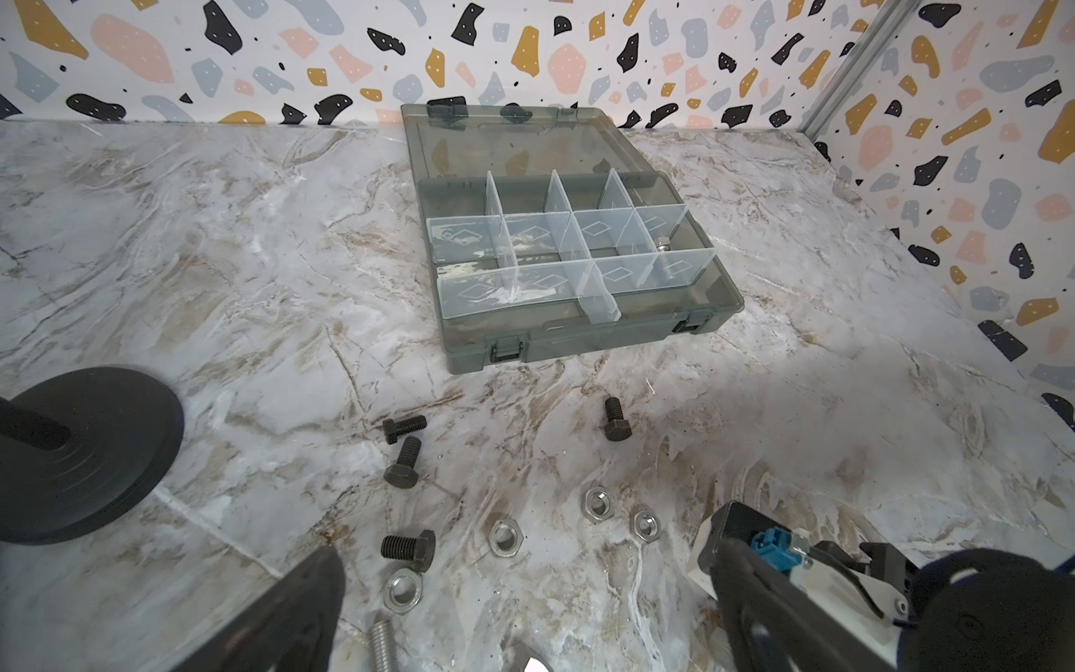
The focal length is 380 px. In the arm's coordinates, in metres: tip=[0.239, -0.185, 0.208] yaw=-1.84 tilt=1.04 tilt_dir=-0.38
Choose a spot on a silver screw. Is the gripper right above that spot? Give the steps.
Silver screw: at (382, 628)
Spot straight below the gripper: (480, 588)
Error right in the picture ≈ -0.060 m
Error up in the picture ≈ -0.021 m
Picture right, in the arm's axes = (cos(yaw), sin(yaw)) = (cos(-1.84), sin(-1.84)) = (-0.266, -0.964)
Picture up, in the arm's axes = (-sin(yaw), cos(yaw)) = (0.964, -0.266)
Move = error right × picture right + error up × picture up = -0.060 × (-0.266, -0.964) + (-0.021) × (0.964, -0.266) = (-0.004, 0.063) m
Goal = tip + move = (0.239, -0.185) + (-0.004, 0.063) = (0.235, -0.122) m
Length of the move = √((-0.004)² + 0.063²) = 0.063 m
Lined up (within 0.02 m)? 0.063 ≥ 0.02, so no
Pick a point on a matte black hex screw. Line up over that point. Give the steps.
Matte black hex screw: at (412, 549)
Spot straight below the gripper: (480, 588)
Error right in the picture ≈ -0.047 m
Error up in the picture ≈ 0.020 m
Picture right, in the arm's axes = (cos(yaw), sin(yaw)) = (cos(-1.84), sin(-1.84)) = (-0.266, -0.964)
Picture up, in the arm's axes = (-sin(yaw), cos(yaw)) = (0.964, -0.266)
Move = error right × picture right + error up × picture up = -0.047 × (-0.266, -0.964) + 0.020 × (0.964, -0.266) = (0.032, 0.040) m
Goal = tip + move = (0.239, -0.185) + (0.032, 0.040) = (0.271, -0.145) m
Length of the move = √(0.032² + 0.040²) = 0.051 m
Lined up before the move (within 0.02 m)? 0.051 ≥ 0.02, so no
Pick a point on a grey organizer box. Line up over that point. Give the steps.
Grey organizer box: at (584, 299)
Spot straight below the gripper: (480, 588)
Error right in the picture ≈ 0.089 m
Error up in the picture ≈ 0.235 m
Picture right, in the arm's axes = (cos(yaw), sin(yaw)) = (cos(-1.84), sin(-1.84)) = (-0.266, -0.964)
Picture up, in the arm's axes = (-sin(yaw), cos(yaw)) = (0.964, -0.266)
Move = error right × picture right + error up × picture up = 0.089 × (-0.266, -0.964) + 0.235 × (0.964, -0.266) = (0.203, -0.148) m
Goal = tip + move = (0.239, -0.185) + (0.203, -0.148) = (0.442, -0.333) m
Length of the move = √(0.203² + (-0.148)²) = 0.251 m
Lined up before the move (within 0.02 m)? 0.251 ≥ 0.02, so no
